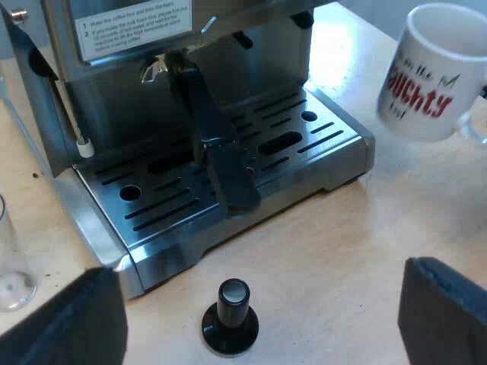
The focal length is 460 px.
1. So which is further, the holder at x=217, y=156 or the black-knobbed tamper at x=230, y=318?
black-knobbed tamper
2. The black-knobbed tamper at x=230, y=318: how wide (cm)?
4.7
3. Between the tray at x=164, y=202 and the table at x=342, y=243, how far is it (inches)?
7.4
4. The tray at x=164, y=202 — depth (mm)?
420
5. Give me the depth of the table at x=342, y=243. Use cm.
47.8
